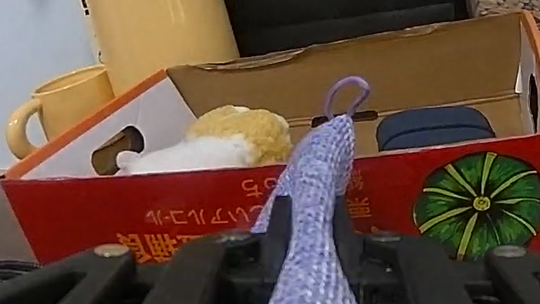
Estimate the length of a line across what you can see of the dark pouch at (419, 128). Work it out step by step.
Physical span ≈ 7.0 cm
Endpoints: (376, 133), (488, 121)
Apparent span = √((488 − 376)² + (133 − 121)²) = 113 px
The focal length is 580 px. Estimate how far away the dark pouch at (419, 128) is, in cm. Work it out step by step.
Depth = focal length × physical span ÷ apparent span = 580 × 7.0 ÷ 113 = 35.9 cm
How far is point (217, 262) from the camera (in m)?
0.090
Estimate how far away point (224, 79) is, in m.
0.511
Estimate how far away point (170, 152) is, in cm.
34.6
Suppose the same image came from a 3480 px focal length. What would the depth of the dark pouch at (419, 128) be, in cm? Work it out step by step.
Depth = focal length × physical span ÷ apparent span = 3480 × 7.0 ÷ 113 = 215.6 cm
